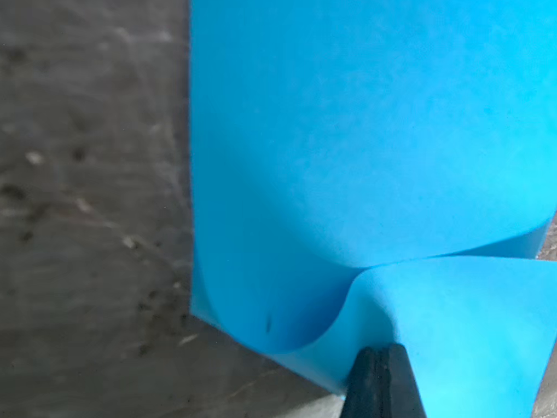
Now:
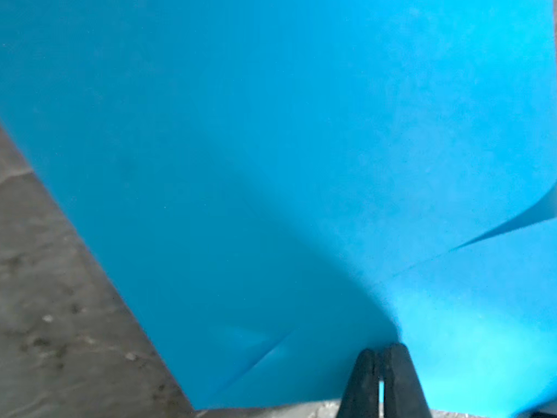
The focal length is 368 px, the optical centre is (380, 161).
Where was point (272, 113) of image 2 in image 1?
out of view
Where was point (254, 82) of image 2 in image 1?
out of view
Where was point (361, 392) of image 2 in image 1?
on the gripper
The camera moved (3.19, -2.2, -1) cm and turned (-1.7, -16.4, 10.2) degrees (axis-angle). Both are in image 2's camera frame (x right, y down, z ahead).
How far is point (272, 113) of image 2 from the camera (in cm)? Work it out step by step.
Same point in image 1: out of view, so can't triangulate
Estimated depth ≈ 6.8 cm
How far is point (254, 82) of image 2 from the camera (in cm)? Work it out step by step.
Same point in image 1: out of view, so can't triangulate
Estimated depth ≈ 6.5 cm
